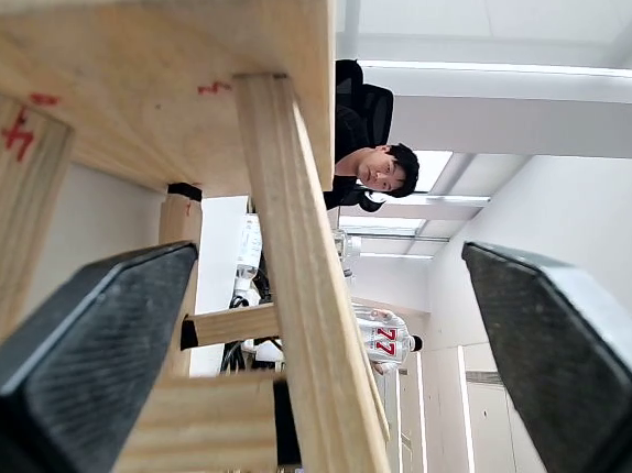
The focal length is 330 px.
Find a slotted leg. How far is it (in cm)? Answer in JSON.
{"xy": [341, 439], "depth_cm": 6.2}
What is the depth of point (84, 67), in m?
0.089
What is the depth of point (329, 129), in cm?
13.6
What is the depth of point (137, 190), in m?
0.232
